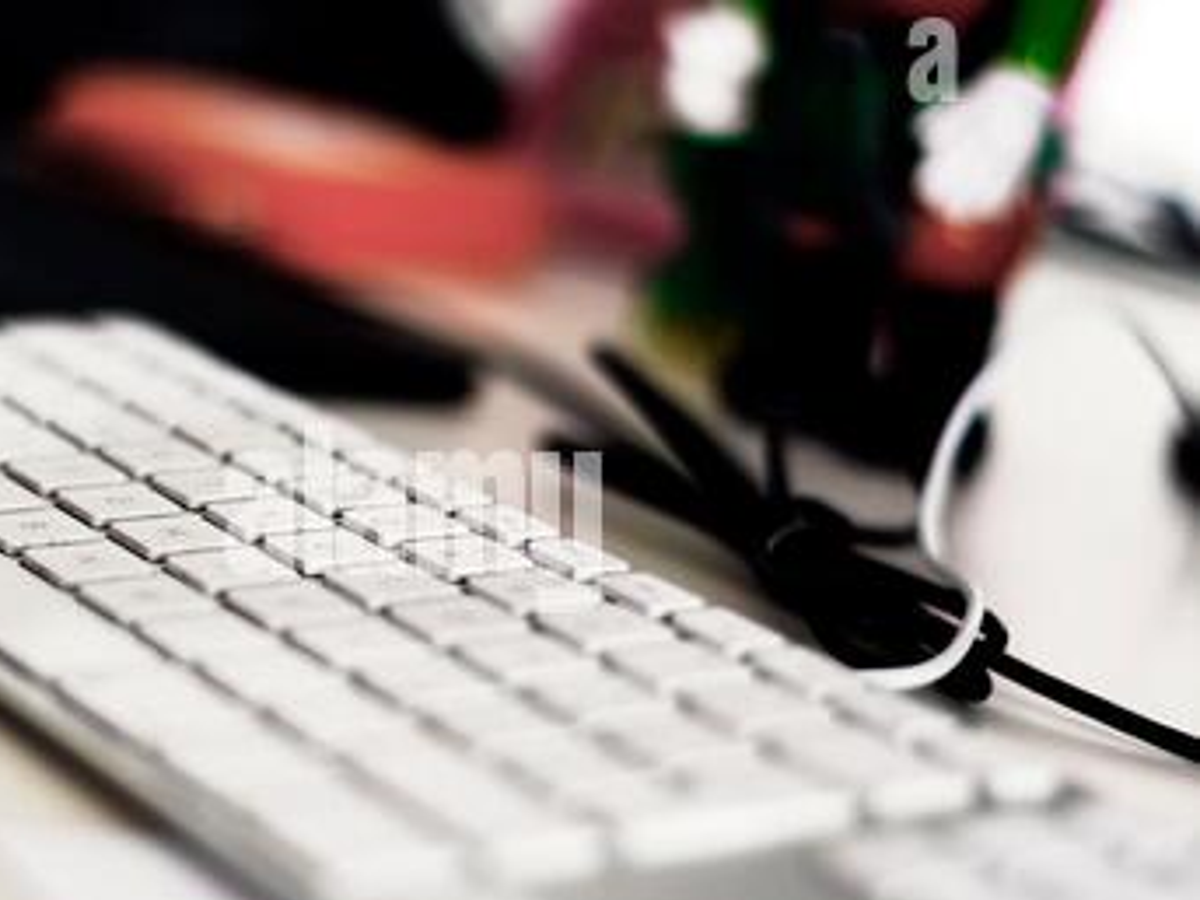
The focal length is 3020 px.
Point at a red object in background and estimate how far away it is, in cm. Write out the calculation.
Pixel: (302, 176)
Endpoints: (47, 110), (544, 239)
Apparent size = sqrt((544 - 47)^2 + (239 - 110)^2) = 513 px
Actual size ≈ 15.5 cm
Distance = focal length * actual size / apparent size = 3020 * 15.5 / 513 = 91.2 cm
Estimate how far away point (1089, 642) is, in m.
0.626
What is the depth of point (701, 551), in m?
0.649
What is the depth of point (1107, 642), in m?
0.628
